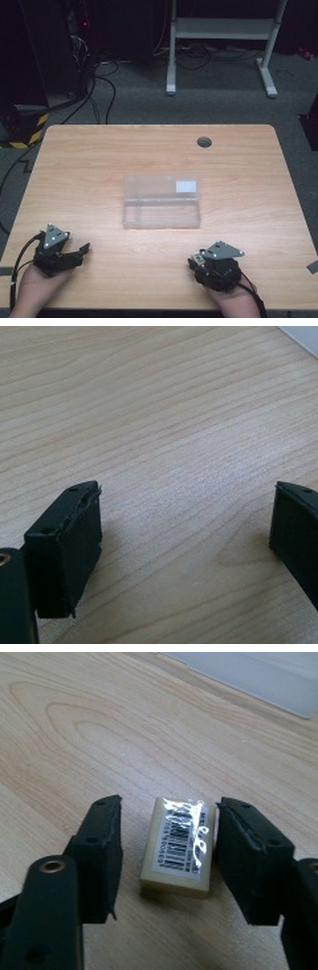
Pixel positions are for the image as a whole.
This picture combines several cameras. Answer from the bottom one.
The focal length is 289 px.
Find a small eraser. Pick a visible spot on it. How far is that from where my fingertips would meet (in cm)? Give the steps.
Where the fingertips would meet: pixel (169, 827), depth ≈ 11.2 cm
Small eraser: pixel (179, 844), depth ≈ 10.0 cm
Forward = object depth - fingertip depth = 10.0 - 11.2 = -1.2 cm
Right of the fingertips ≈ 0.3 cm
Down from the fingertips ≈ 0.5 cm
Distance = √(forward² + right² + down²) = √((-1.2)² + 0.3² + 0.5²) = 1.3 cm
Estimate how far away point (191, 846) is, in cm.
9.6
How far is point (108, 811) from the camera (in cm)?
8.5
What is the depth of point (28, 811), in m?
0.120
